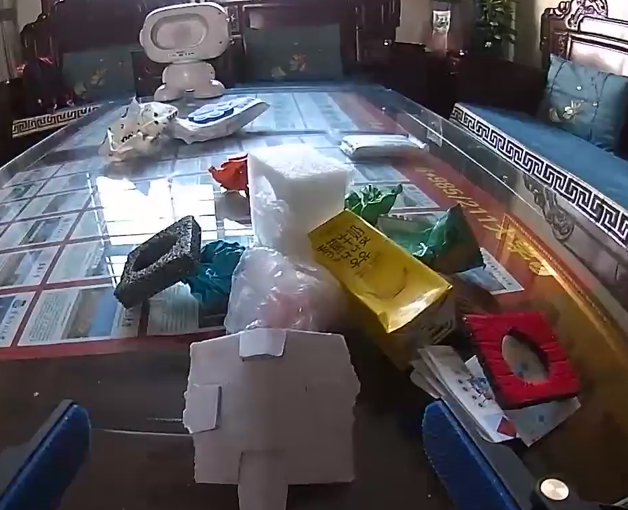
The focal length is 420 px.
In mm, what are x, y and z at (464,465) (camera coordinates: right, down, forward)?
(38, 49, 86)

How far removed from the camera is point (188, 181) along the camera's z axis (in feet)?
1.669

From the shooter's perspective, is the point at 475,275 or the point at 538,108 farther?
the point at 538,108

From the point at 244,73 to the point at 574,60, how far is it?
164.9 cm

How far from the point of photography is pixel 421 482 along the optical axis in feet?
0.585

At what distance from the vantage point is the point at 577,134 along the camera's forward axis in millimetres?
1349

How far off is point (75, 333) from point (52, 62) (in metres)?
2.138

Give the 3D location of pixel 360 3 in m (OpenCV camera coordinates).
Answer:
(0.299, -1.390, 1.978)

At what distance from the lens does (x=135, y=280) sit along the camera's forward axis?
0.270m

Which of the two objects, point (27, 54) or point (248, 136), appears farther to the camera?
point (27, 54)

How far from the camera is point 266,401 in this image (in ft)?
0.581

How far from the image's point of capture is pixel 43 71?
1.609 meters

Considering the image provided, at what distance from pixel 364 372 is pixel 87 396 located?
0.556 feet

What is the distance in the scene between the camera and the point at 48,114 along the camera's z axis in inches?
62.30

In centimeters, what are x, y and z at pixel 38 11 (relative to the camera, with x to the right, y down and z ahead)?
(-159.2, -155.0, 178.6)

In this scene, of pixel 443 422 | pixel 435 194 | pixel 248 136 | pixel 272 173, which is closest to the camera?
pixel 443 422

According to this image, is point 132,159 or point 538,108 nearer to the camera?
point 132,159

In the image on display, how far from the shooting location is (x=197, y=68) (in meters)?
1.082

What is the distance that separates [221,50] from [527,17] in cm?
176.9

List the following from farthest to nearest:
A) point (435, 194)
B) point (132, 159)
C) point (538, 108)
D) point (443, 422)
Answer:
point (538, 108), point (132, 159), point (435, 194), point (443, 422)

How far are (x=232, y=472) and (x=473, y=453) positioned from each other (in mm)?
120

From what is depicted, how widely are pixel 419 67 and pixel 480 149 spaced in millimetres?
1167

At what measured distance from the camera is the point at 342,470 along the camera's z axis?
17.4cm
